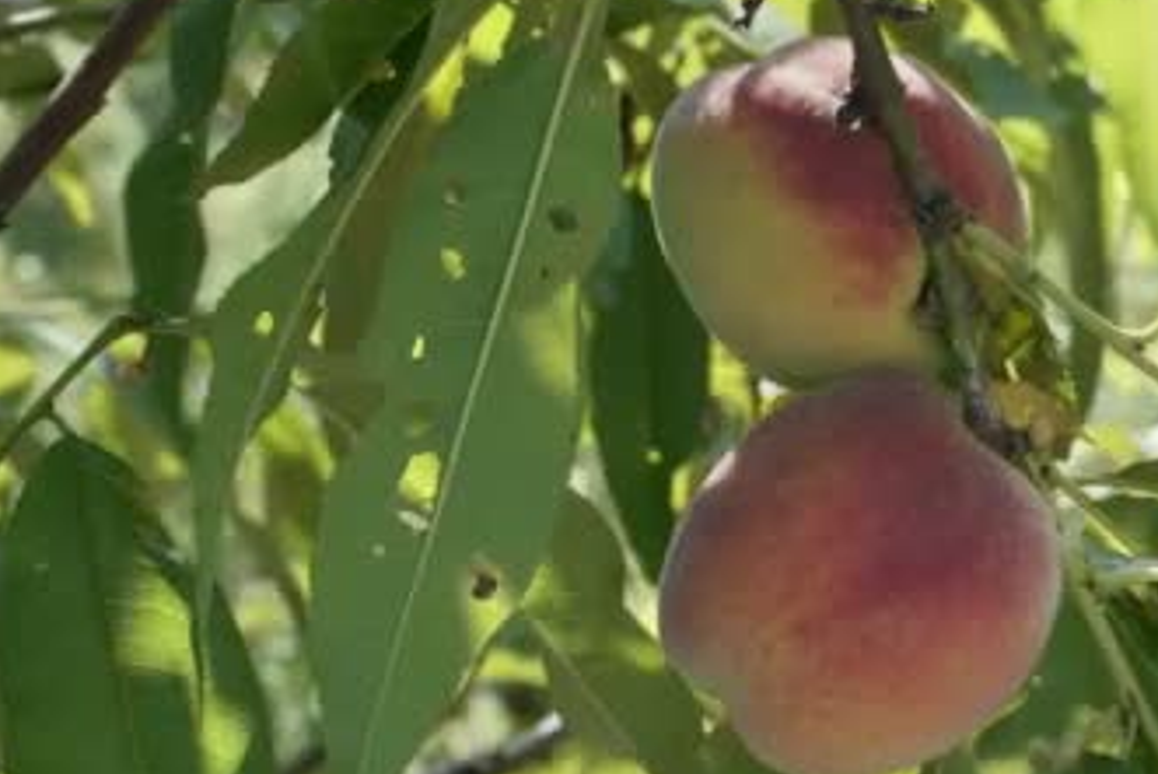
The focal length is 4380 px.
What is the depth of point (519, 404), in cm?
66.8
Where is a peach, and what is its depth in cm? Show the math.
Position in the image: (858, 583)
Endpoints: (746, 744), (967, 432)
Size in pixels = √((967 − 746)² + (744 − 432)²) = 382 px
Actual size ≈ 6.0 cm
Depth = focal length × actual size / size in pixels = 4380 × 6.0 / 382 = 68.8 cm
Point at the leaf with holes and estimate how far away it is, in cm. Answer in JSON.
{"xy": [467, 401], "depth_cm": 66.7}
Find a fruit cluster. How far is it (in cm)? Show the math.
Position in the image: (869, 446)
Endpoints: (792, 47), (883, 768)
Size in pixels = √((883 − 792)² + (768 − 47)²) = 727 px
Actual size ≈ 11.5 cm
Depth = focal length × actual size / size in pixels = 4380 × 11.5 / 727 = 69.3 cm
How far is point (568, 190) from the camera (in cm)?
69.4
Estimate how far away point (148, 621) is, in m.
0.74
